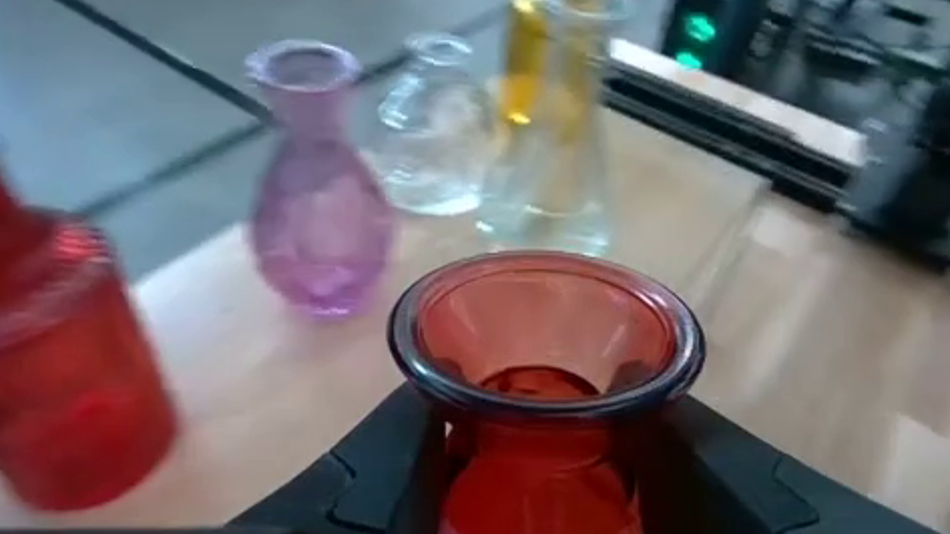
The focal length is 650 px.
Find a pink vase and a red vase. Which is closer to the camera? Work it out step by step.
Pink vase: at (324, 211), depth: about 24.9 cm
Red vase: at (7, 324), depth: about 16.8 cm
Compare the depths: 16.8 < 24.9
Closer: red vase
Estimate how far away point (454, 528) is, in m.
0.091
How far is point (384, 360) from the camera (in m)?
0.277
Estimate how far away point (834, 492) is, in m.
0.066
